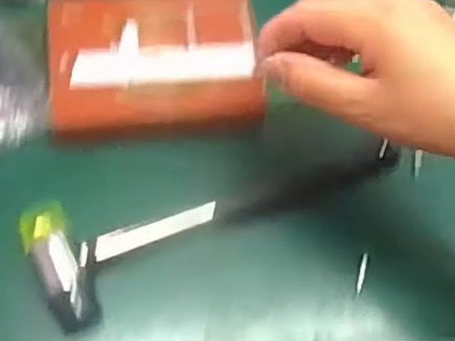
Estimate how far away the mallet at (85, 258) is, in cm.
45.4
